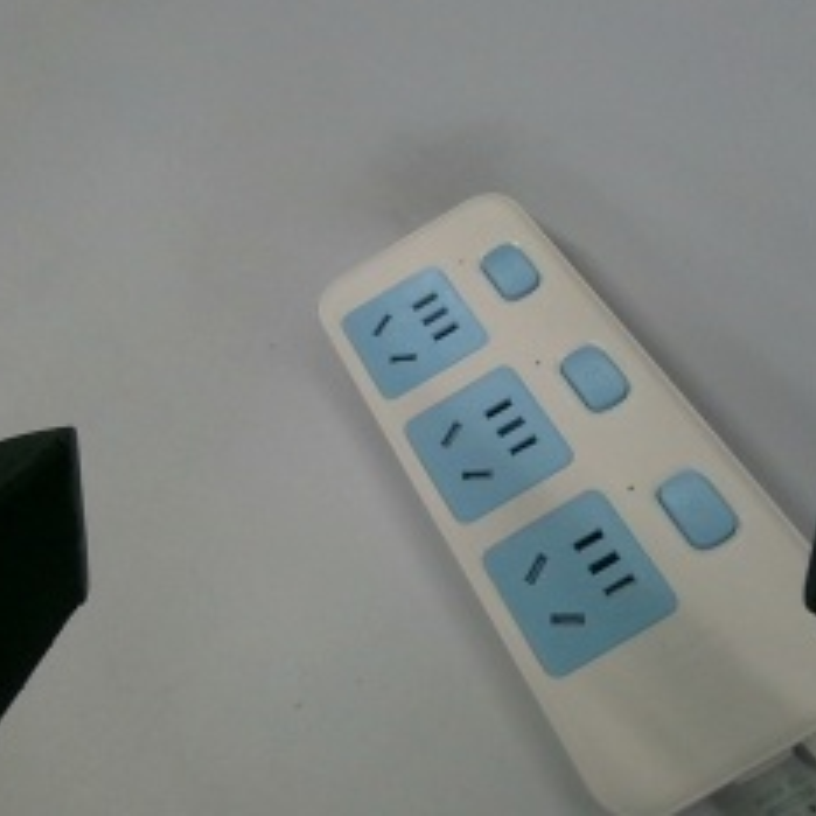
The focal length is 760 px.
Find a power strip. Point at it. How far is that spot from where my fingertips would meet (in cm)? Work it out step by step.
Where the fingertips would meet: at (426, 439), depth ≈ 11.2 cm
Power strip: at (628, 548), depth ≈ 17.7 cm
Forward = object depth - fingertip depth = 17.7 - 11.2 = 6.5 cm
Right of the fingertips ≈ 5.2 cm
Down from the fingertips ≈ 2.9 cm
Total distance = √(forward² + right² + down²) = √(6.5² + 5.2² + 2.9²) = 8.8 cm
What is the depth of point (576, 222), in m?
0.253
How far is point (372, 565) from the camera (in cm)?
22.3
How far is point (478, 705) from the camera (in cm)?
19.9
